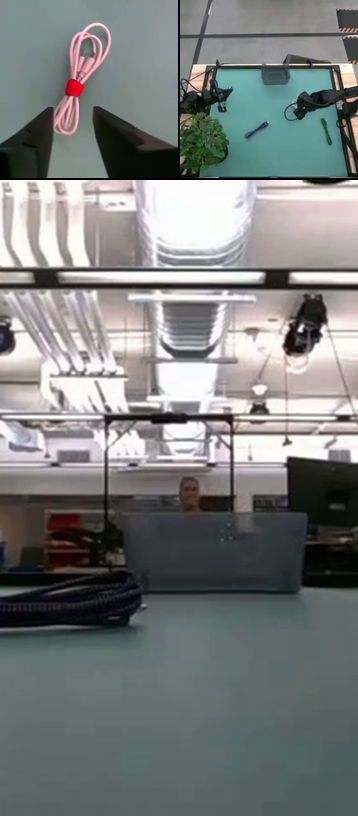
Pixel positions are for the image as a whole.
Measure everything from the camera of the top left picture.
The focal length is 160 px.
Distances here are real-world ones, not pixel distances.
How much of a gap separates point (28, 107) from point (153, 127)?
15.1cm

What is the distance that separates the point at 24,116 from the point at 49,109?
114 mm

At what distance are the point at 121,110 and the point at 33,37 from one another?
137mm

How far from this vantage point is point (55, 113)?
0.173 meters

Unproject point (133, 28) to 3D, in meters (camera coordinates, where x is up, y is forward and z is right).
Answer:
(0.070, 0.197, 0.050)

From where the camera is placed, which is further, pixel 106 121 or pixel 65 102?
pixel 65 102

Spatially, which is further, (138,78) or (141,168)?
(138,78)

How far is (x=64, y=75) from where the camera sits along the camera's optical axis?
0.630ft

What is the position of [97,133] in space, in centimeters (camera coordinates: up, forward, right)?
(-2.7, 10.0, 0.5)

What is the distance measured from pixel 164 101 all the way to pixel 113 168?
147mm

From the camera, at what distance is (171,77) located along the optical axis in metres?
0.204

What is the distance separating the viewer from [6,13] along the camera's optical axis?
0.605ft

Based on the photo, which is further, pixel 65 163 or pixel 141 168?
pixel 65 163

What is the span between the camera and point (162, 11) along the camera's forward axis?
0.200m

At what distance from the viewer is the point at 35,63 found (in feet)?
0.619

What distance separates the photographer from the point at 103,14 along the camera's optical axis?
19.4 centimetres

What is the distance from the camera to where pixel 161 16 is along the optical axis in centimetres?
20.0
